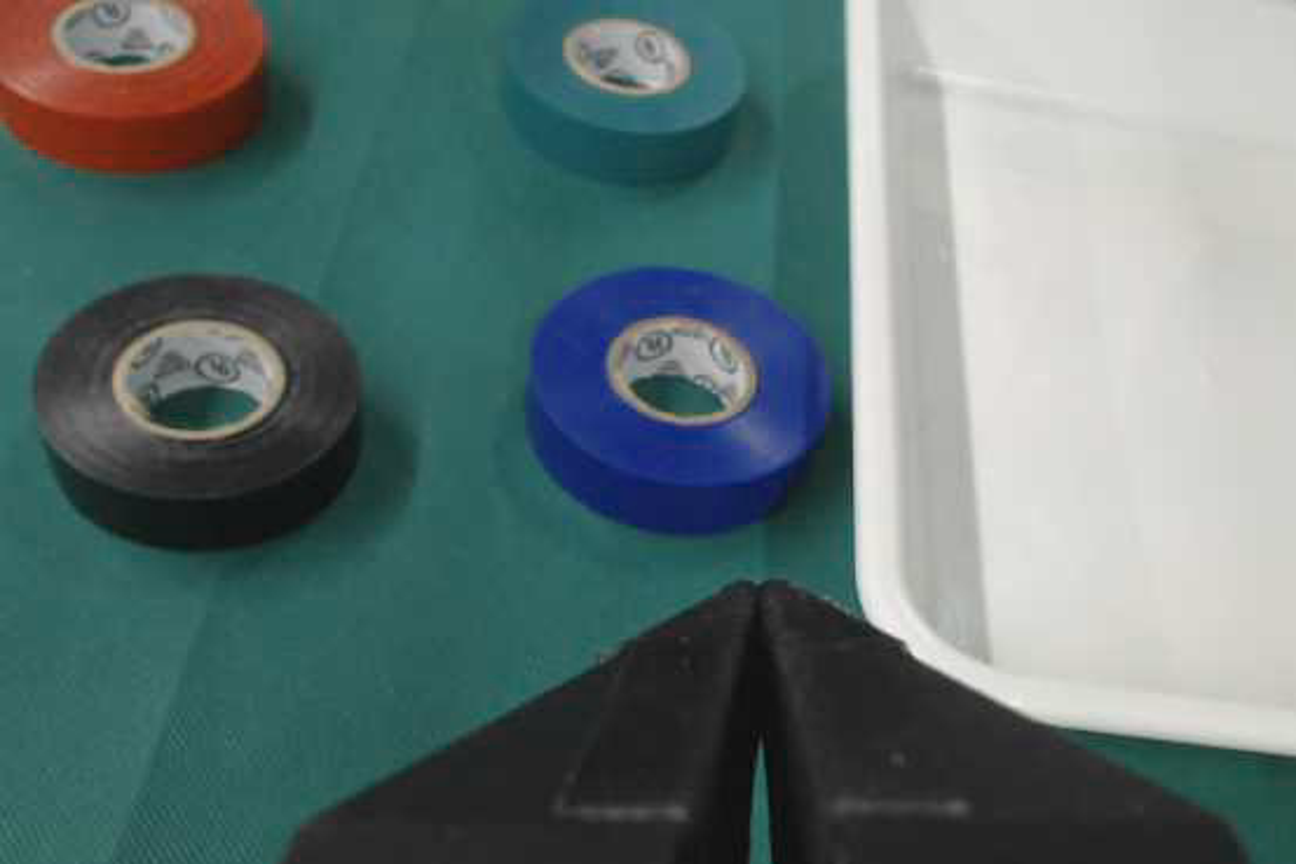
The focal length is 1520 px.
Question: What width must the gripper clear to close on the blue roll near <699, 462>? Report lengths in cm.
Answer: 7.3 centimeters

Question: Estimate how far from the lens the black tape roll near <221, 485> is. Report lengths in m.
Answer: 0.324 meters

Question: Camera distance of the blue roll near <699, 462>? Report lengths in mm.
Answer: 358 millimeters

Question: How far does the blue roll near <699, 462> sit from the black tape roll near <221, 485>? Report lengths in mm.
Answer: 107 millimeters

